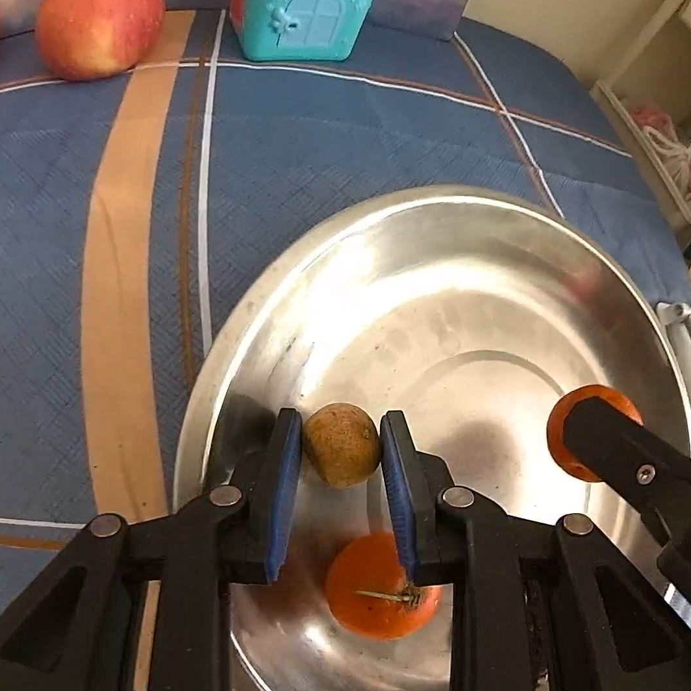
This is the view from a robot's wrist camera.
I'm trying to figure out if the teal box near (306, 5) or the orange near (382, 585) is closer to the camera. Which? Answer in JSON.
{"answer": "orange"}
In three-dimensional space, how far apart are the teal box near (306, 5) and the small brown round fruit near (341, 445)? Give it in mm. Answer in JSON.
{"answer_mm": 213}
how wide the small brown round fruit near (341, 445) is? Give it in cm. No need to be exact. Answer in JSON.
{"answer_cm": 2}
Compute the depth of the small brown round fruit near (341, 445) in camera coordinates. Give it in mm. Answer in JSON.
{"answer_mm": 110}
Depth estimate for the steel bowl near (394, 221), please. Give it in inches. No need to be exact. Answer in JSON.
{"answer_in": 5}
